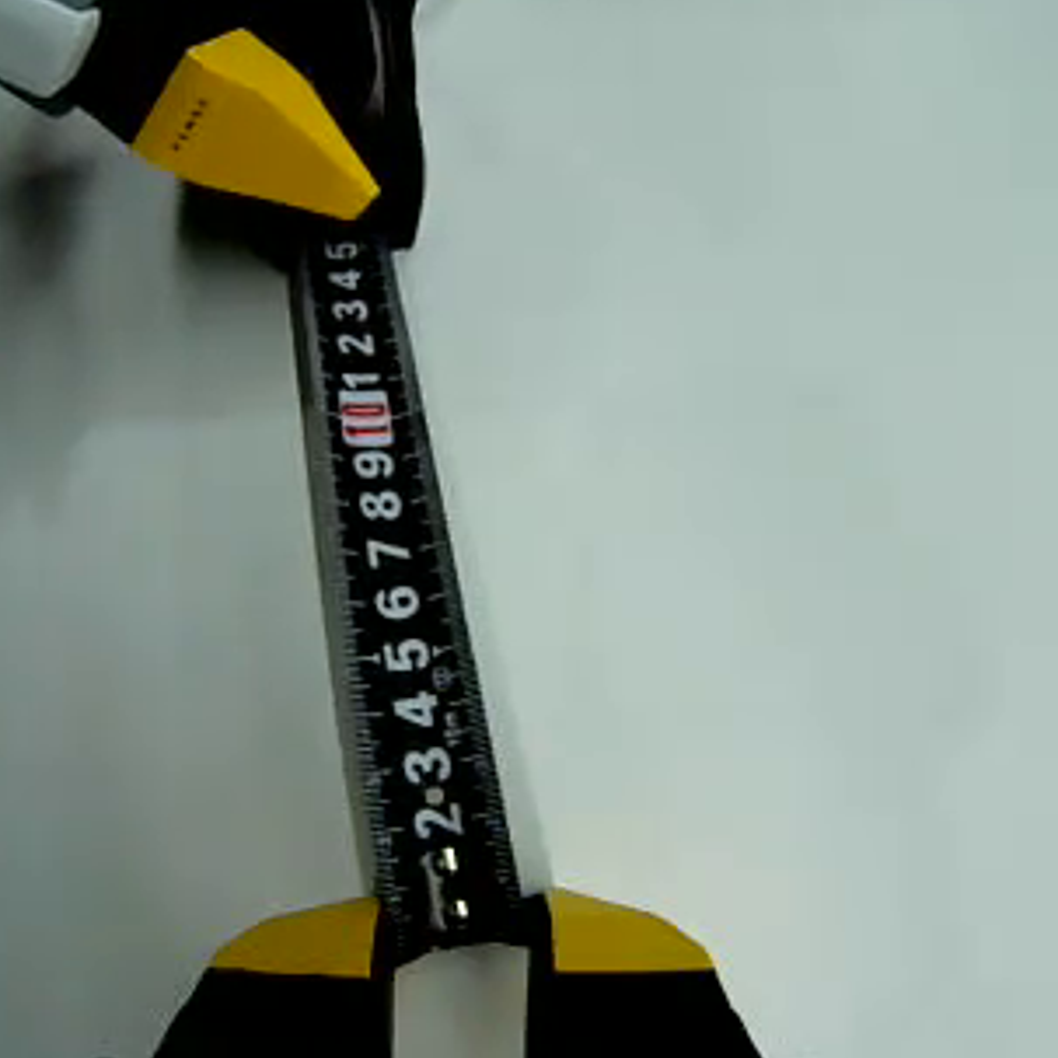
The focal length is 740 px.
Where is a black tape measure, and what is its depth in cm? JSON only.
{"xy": [410, 707], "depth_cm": 11.8}
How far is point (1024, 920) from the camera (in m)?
0.11
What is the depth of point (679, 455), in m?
0.15
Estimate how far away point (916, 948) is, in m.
0.11
